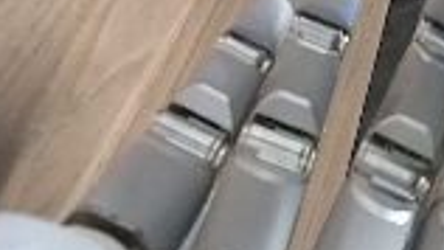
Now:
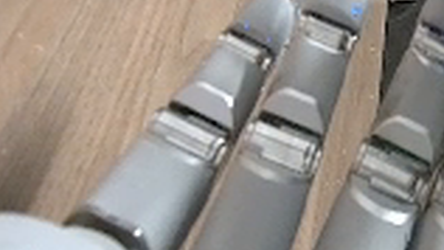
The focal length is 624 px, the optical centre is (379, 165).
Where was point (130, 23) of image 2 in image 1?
out of view
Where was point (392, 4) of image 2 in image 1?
out of view
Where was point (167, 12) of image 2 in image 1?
out of view
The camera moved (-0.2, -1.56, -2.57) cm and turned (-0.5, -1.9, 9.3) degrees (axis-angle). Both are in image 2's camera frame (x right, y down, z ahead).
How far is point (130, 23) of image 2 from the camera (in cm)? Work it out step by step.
Same point in image 1: out of view, so can't triangulate
Estimated depth ≈ 24.0 cm
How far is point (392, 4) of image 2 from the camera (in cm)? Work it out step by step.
Same point in image 1: out of view, so can't triangulate
Estimated depth ≈ 87.8 cm
